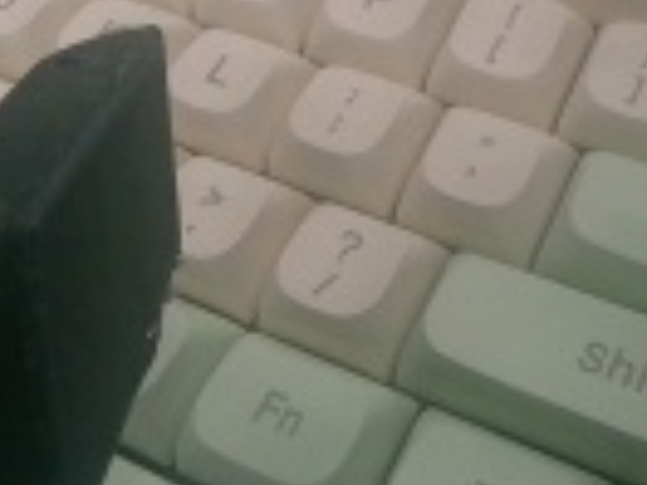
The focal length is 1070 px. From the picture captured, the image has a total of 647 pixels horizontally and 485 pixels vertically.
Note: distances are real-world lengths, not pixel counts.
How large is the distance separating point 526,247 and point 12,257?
71mm

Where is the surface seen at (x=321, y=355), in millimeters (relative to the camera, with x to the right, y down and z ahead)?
(0, 13, 127)

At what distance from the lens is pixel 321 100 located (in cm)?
13.7

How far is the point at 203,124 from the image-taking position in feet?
0.463

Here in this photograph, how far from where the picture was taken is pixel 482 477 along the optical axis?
0.112 m

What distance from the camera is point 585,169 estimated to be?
125 millimetres

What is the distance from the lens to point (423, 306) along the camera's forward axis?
123 millimetres

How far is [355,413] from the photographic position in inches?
4.61

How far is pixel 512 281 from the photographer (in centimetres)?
12.1

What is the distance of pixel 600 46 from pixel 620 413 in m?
0.048

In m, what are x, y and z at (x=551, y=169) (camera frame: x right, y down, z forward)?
(0.028, -0.009, 0.127)

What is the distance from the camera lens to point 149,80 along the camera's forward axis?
0.091 metres

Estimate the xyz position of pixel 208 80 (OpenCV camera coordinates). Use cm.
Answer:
(-1.5, -2.2, 14.2)

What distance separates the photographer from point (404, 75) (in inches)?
5.57

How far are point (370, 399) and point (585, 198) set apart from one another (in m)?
0.034

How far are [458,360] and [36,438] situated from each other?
54 mm
